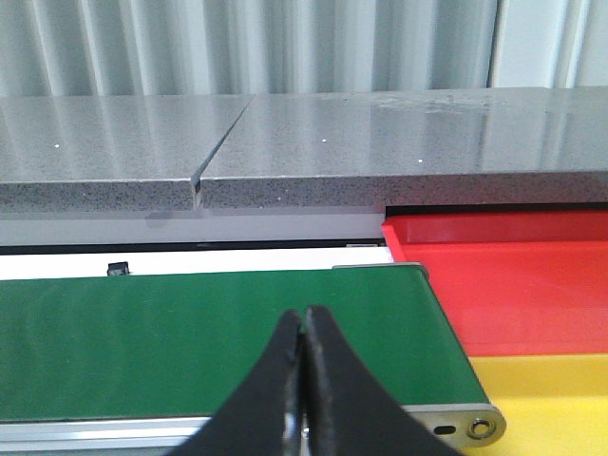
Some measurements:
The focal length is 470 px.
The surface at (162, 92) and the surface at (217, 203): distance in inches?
The direct distance between the surface at (162, 92) and the surface at (217, 203) works out to 25.7in.
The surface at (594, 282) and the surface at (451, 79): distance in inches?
The direct distance between the surface at (594, 282) and the surface at (451, 79) works out to 28.2in.
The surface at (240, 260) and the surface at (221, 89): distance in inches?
The direct distance between the surface at (240, 260) and the surface at (221, 89) works out to 25.7in.
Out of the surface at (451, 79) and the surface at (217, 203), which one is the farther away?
Of the surface at (451, 79) and the surface at (217, 203), the one with the larger depth is the surface at (451, 79).
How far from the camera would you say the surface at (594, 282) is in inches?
The scene depth at the surface at (594, 282) is 18.9in.
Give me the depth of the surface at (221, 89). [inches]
Along the camera's viewing axis, the surface at (221, 89) is 42.8in out.
